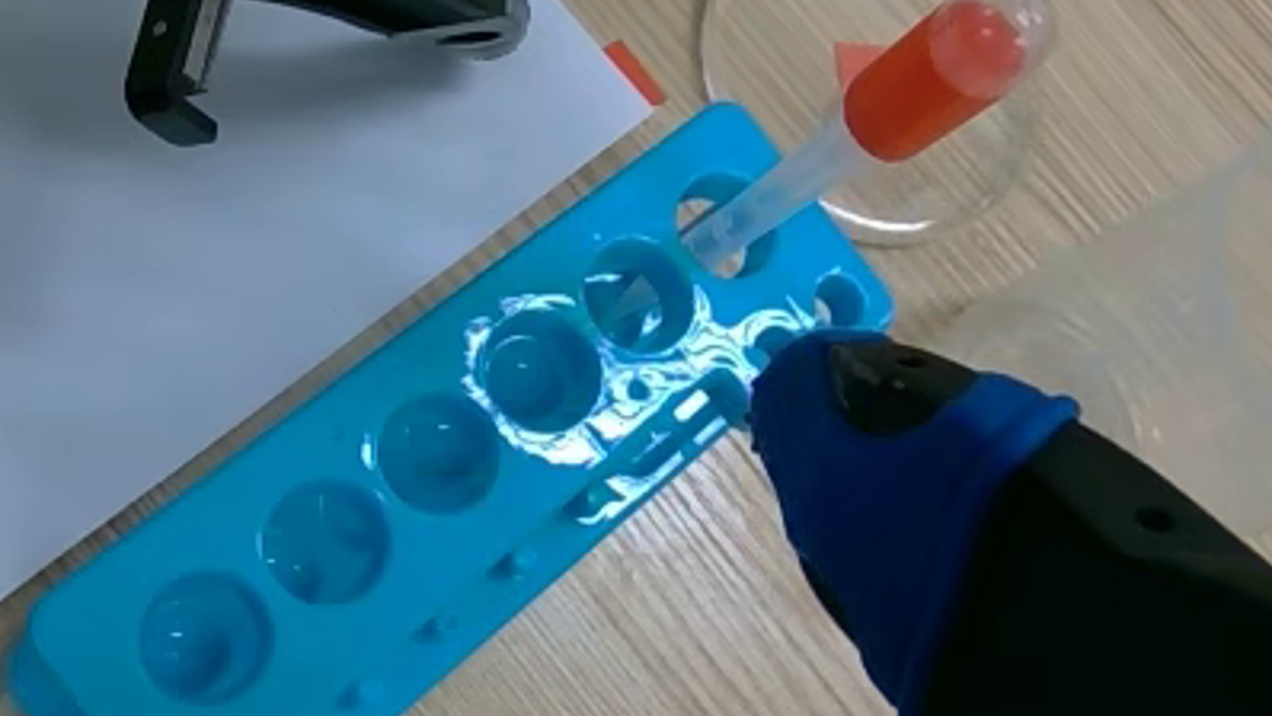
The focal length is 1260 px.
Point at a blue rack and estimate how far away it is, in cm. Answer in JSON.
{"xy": [436, 544], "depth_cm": 22.1}
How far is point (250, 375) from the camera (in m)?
0.27
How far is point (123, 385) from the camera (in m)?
0.26
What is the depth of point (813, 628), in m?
0.28
